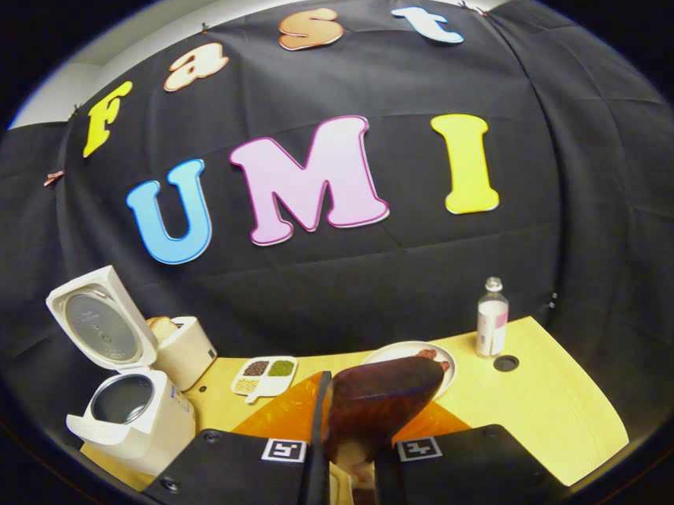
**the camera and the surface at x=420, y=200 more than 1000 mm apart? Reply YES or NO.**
NO

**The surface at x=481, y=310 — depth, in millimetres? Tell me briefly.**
The surface at x=481, y=310 appears at a camera distance of 418 mm.

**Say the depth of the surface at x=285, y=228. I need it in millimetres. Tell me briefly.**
Relative to the camera, the surface at x=285, y=228 sits at a depth of 629 mm.

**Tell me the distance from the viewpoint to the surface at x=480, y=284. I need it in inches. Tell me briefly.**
Relative to the camera, the surface at x=480, y=284 sits at a depth of 24.9 in.

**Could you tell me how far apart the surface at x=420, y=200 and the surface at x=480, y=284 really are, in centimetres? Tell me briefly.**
distance from the surface at x=420, y=200 to the surface at x=480, y=284 is roughly 32.0 cm

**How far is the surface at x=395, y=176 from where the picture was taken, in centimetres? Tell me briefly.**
The distance between the lens and the surface at x=395, y=176 is 58.0 cm.

